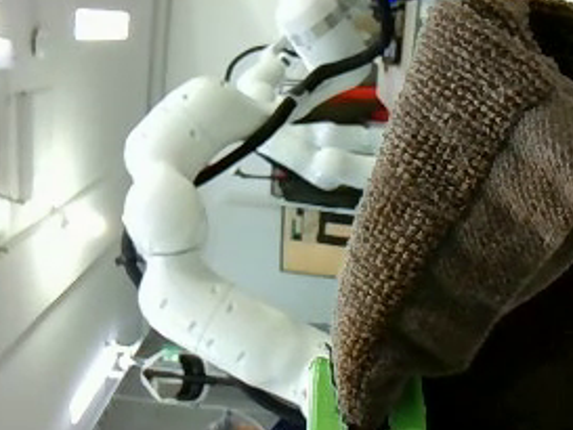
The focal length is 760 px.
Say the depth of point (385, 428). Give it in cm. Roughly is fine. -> The depth is 12 centimeters.
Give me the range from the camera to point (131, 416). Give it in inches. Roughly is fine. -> Point (131, 416) sits about 197 inches away.
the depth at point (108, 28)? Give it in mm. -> 4759 millimeters, roughly.
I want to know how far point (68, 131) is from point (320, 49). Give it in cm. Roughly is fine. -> It's about 337 centimeters.
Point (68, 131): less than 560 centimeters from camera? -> yes
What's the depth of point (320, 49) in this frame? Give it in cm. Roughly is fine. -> Close to 114 centimeters.
